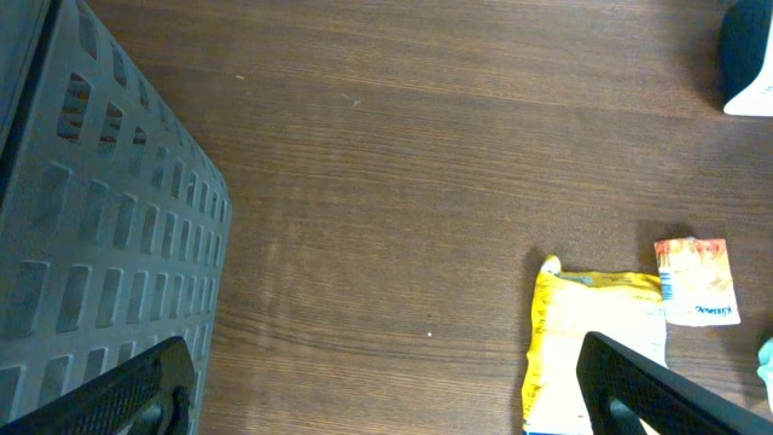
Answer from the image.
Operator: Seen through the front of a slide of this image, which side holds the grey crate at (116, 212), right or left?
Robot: Left
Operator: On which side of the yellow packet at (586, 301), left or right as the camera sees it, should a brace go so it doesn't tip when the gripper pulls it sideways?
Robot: Left
